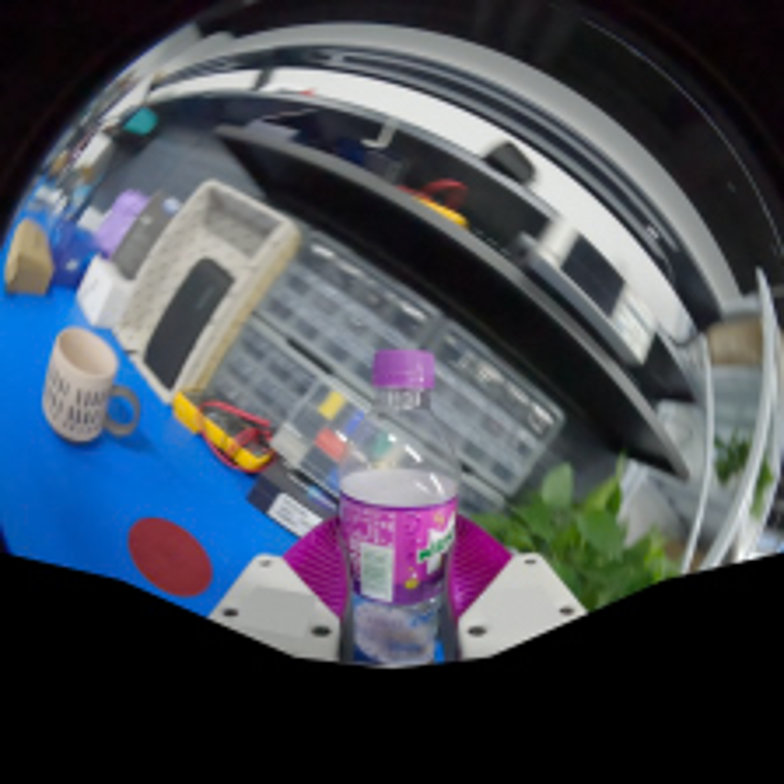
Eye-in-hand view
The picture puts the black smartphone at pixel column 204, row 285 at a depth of 38.7 centimeters.
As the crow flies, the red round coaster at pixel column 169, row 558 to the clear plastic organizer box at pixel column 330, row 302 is 43.4 centimeters.
